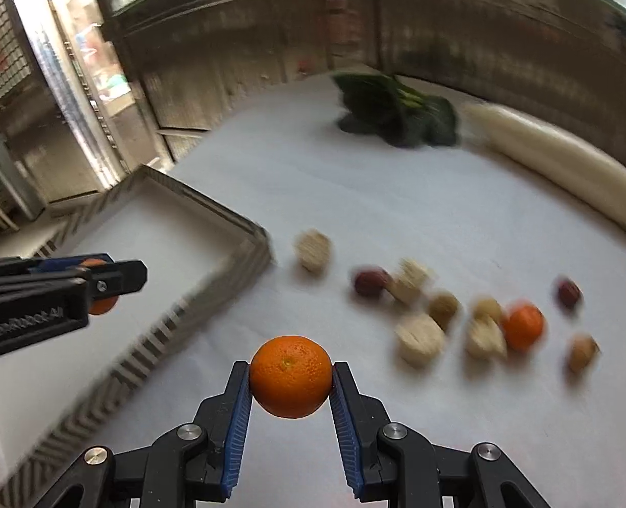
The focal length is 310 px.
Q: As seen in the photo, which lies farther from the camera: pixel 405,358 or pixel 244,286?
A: pixel 244,286
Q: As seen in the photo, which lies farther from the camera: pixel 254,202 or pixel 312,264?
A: pixel 254,202
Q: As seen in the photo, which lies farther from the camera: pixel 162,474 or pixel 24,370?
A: pixel 24,370
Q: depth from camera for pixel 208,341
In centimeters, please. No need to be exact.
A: 21 centimeters
